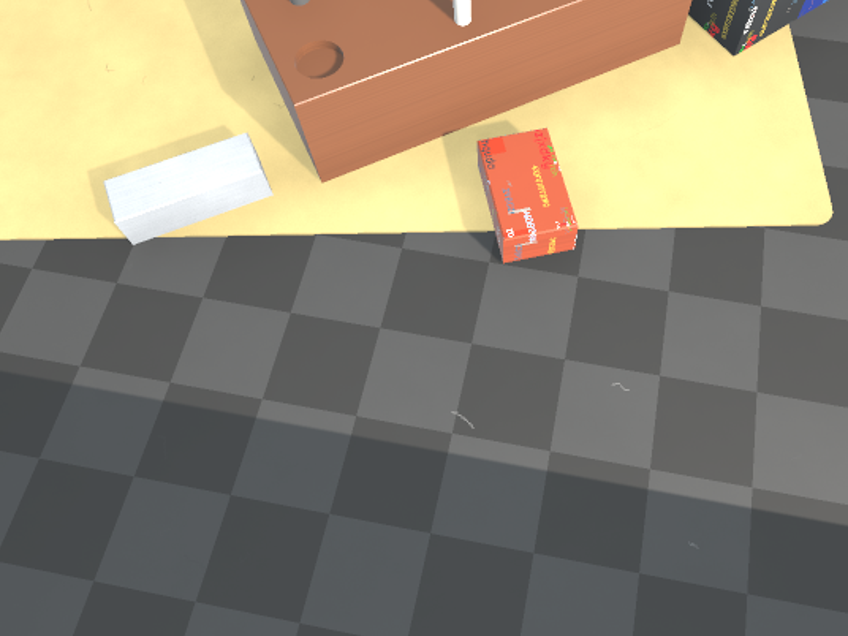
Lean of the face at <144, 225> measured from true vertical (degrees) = 0
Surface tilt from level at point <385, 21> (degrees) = 0
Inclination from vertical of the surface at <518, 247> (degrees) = 0
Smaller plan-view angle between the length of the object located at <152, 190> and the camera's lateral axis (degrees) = 22
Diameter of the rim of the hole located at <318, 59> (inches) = 0.9
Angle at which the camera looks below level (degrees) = 65
